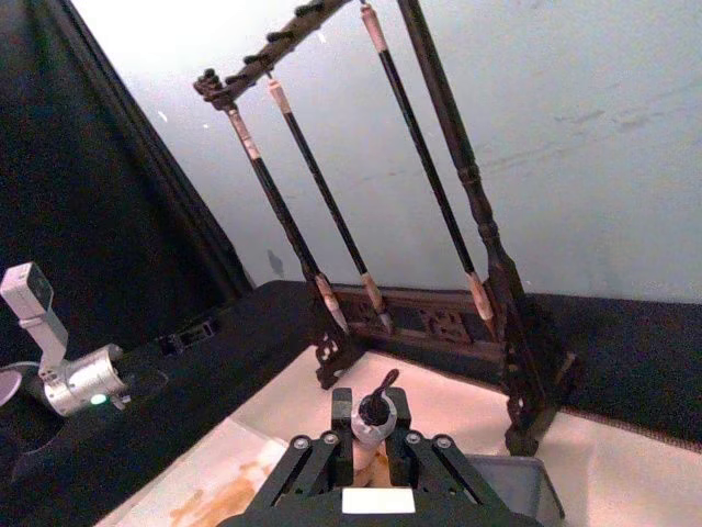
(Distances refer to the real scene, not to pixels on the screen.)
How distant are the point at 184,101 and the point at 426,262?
61.0 cm

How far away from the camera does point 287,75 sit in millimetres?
600

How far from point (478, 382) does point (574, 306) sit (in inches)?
5.18

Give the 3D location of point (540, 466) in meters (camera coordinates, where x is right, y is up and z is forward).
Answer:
(0.110, -0.117, 0.247)

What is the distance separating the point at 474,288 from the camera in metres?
0.303

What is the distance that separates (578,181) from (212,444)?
488mm

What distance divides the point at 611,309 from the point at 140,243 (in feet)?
3.269

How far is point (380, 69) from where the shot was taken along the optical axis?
19.04 inches

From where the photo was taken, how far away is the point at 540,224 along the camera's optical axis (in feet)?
1.454

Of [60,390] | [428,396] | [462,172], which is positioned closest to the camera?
[462,172]

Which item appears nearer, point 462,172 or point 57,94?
point 462,172

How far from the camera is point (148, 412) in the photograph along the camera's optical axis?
685 millimetres

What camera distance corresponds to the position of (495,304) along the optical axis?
30.6 cm

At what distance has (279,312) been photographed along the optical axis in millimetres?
821

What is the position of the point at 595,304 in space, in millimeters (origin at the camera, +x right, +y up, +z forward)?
(245, -41, 426)

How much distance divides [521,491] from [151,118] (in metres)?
1.098

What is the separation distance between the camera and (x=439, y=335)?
39.1 centimetres

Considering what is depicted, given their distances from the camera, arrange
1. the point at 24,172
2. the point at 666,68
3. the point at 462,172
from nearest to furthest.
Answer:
the point at 462,172 → the point at 666,68 → the point at 24,172

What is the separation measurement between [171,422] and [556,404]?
516 mm

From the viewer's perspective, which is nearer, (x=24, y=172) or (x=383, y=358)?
(x=383, y=358)

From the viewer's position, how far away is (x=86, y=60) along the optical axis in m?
0.999

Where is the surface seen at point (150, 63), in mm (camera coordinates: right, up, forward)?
(-408, 414, 883)

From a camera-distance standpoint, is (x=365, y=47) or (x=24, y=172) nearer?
(x=365, y=47)
